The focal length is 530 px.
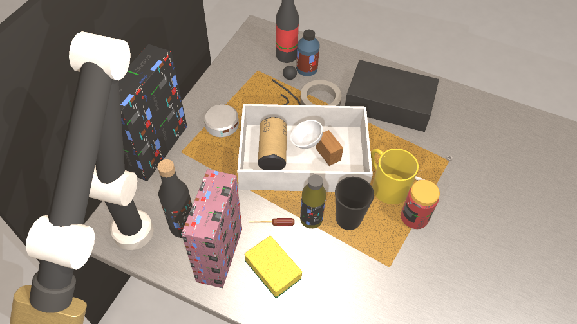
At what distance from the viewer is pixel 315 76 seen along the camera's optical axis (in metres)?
1.460

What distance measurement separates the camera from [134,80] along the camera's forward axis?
109.2 cm

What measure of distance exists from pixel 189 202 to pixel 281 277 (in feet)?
0.796

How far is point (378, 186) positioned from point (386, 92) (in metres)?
0.268

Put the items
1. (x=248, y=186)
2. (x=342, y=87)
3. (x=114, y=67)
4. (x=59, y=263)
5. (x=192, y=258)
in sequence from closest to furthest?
(x=59, y=263)
(x=114, y=67)
(x=192, y=258)
(x=248, y=186)
(x=342, y=87)

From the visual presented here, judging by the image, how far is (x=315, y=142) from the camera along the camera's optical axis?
122.3cm

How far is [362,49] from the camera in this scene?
2.616 m

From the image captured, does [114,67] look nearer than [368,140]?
Yes

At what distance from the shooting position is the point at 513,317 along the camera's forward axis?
1077 mm

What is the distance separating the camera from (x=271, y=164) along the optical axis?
4.068 feet

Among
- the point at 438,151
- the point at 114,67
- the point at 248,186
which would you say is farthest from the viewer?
the point at 438,151

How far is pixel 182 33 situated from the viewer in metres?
1.625

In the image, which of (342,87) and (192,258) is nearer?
(192,258)

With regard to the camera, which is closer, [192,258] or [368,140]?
[192,258]

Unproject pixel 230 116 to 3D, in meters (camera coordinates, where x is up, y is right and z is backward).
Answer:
(0.113, -0.145, -1.325)

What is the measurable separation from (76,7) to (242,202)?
1.843ft

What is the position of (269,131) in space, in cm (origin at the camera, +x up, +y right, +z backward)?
(7.2, -4.5, -125.8)

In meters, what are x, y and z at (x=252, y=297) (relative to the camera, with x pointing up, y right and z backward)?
(-0.277, -0.074, -1.091)

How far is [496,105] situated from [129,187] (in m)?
0.964

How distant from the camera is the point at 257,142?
4.331 feet

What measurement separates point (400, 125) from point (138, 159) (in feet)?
2.127

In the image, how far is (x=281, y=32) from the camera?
140.5 cm

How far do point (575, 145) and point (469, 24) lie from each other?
1567 millimetres
